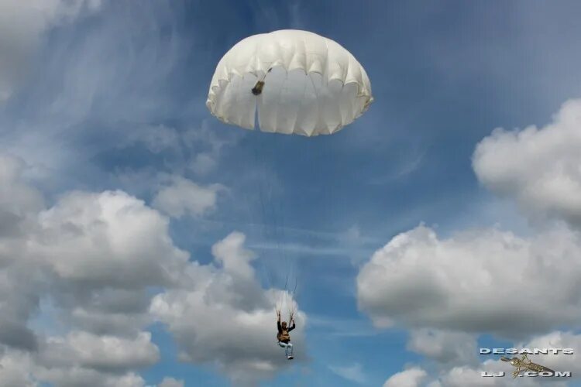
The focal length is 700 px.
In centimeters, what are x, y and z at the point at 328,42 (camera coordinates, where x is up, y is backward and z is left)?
(1016, -4681, -257)

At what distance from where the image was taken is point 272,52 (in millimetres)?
44406

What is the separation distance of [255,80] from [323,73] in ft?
19.1

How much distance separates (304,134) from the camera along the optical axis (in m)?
50.2

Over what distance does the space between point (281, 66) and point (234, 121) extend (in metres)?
6.14

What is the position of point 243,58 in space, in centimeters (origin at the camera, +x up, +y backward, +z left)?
(880, -4541, 305)

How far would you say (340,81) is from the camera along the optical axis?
45344mm

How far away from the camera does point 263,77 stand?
150ft

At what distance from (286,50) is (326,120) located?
7036mm

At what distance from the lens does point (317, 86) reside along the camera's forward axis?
159ft

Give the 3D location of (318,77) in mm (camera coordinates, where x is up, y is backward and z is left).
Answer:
(7958, -47625, -1930)

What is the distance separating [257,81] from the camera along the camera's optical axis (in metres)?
47.5

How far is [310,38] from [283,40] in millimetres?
1965

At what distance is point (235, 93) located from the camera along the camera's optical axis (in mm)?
48281

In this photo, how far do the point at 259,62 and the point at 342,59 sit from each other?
552 cm

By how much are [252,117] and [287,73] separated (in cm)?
397

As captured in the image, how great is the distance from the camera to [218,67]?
47938mm

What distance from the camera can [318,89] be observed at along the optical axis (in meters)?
48.5
